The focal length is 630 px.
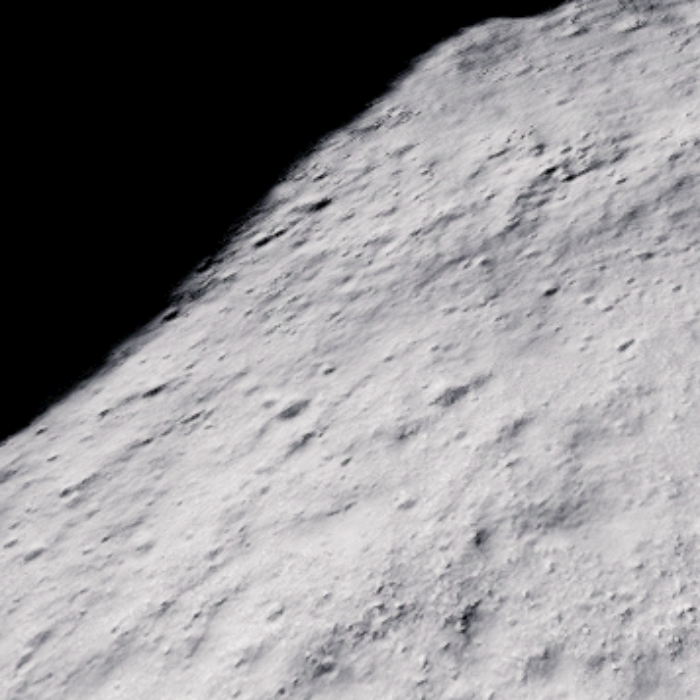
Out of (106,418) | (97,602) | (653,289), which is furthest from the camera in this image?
(106,418)

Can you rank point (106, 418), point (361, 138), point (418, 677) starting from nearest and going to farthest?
point (418, 677) < point (106, 418) < point (361, 138)

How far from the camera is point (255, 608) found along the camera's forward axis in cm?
1051

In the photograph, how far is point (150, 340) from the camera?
17.1m

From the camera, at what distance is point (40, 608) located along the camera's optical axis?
37.5ft

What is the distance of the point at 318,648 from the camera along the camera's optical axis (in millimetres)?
9774

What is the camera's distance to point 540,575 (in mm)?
9795

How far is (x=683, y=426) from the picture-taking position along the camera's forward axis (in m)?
11.1

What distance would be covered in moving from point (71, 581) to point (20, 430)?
5.28m

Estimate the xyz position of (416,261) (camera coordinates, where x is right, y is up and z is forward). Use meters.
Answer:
(1.71, 2.39, 16.77)

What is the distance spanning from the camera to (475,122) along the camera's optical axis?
21730 millimetres

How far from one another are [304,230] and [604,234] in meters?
8.47

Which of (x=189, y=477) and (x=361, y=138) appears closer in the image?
(x=189, y=477)

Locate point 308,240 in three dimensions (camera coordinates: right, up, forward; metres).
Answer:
(-1.31, 3.39, 18.93)

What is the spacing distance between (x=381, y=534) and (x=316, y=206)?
12.2 m

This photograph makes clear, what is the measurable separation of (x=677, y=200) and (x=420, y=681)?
12729 millimetres

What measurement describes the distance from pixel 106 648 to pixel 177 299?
33.3 feet

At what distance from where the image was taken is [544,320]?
13.9 m

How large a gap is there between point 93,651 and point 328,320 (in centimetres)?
878

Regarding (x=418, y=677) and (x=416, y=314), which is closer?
(x=418, y=677)

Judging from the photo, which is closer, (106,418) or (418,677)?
(418,677)

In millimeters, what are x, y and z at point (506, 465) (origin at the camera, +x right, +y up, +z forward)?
(2679, -1975, 11408)

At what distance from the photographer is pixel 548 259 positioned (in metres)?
15.4
